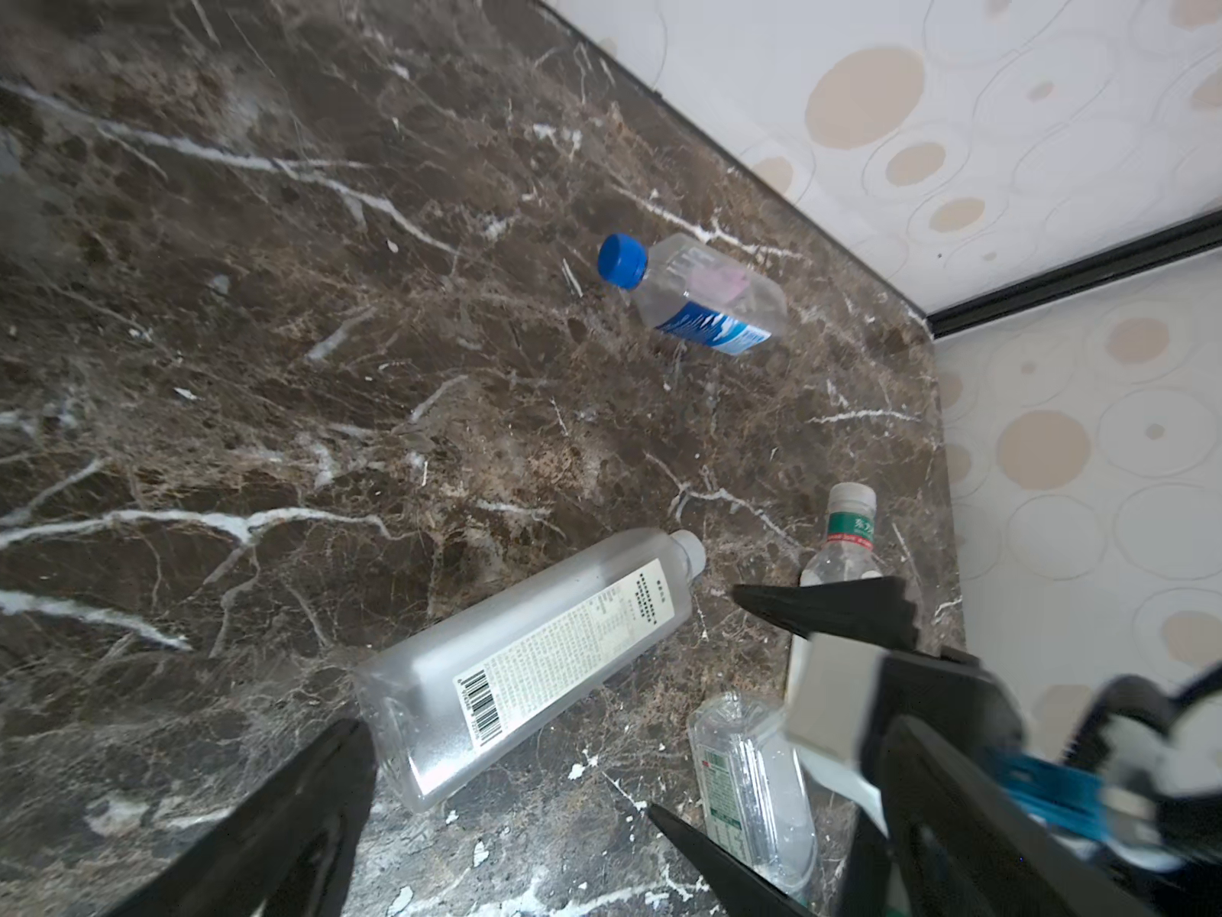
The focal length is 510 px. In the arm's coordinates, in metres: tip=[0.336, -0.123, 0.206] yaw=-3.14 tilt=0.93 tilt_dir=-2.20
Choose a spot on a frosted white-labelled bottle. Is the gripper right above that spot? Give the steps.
Frosted white-labelled bottle: at (464, 689)
Going straight down, the gripper lands at: (393, 670)
Gap right in the picture ≈ 0.029 m
Gap up in the picture ≈ -0.009 m
Picture right, in the arm's axes = (cos(yaw), sin(yaw)) = (cos(-3.14), sin(-3.14)) = (-1.000, -0.002)
Picture up, in the arm's axes = (-sin(yaw), cos(yaw)) = (0.002, -1.000)
Move = gap right × picture right + gap up × picture up = 0.029 × (-1.000, -0.002) + (-0.009) × (0.002, -1.000) = (-0.029, 0.009) m
Goal = tip + move = (0.336, -0.123) + (-0.029, 0.009) = (0.307, -0.114) m
Distance to move = √((-0.029)² + 0.009²) = 0.030 m
Lined up (within 0.02 m)? 0.030 ≥ 0.02, so no
